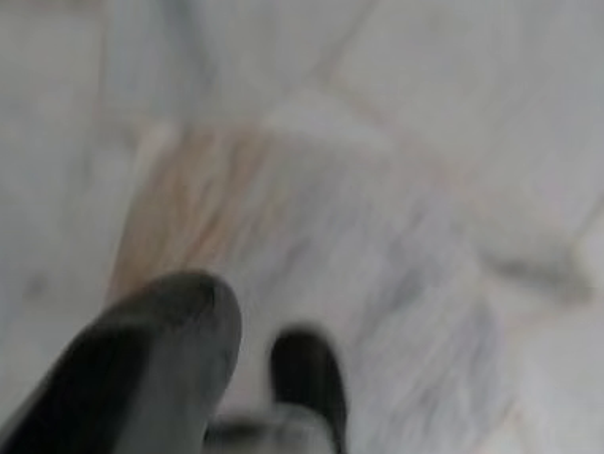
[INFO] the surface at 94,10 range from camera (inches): 28
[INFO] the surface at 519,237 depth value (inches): 25
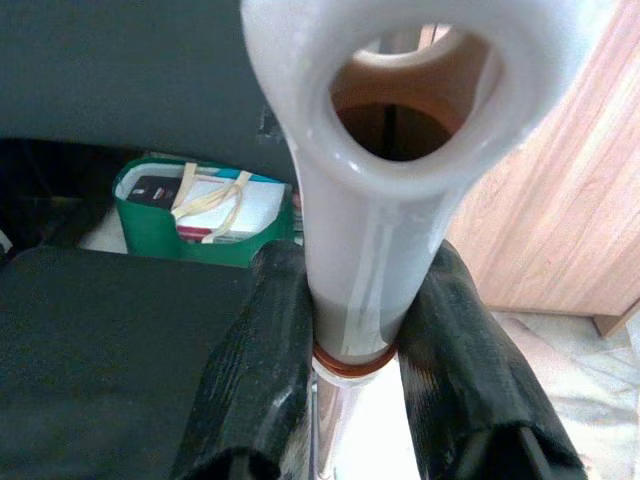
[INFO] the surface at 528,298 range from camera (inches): 34
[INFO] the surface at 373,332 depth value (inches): 3
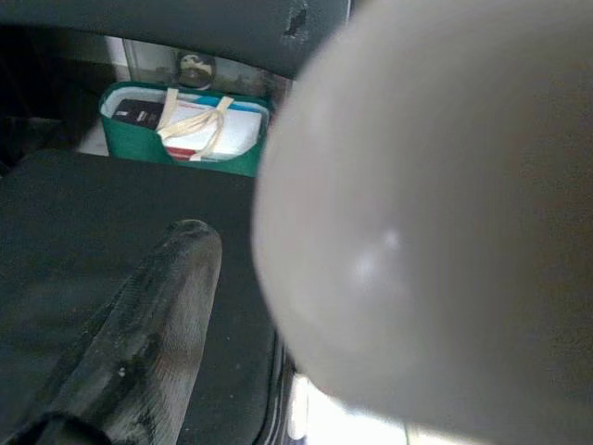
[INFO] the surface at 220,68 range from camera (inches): 40
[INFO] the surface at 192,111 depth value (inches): 34
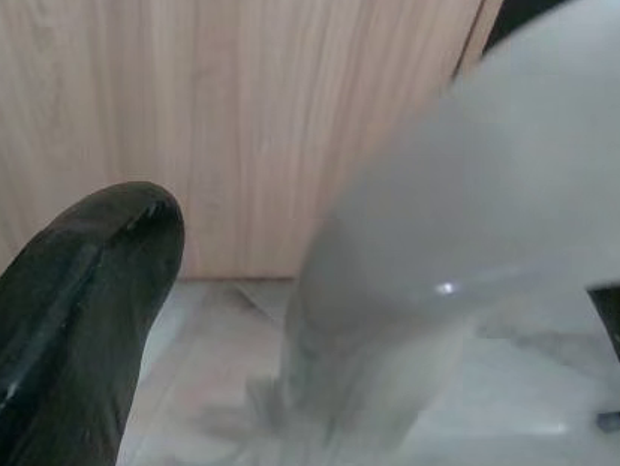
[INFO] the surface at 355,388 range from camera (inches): 4
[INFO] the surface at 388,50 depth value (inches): 23
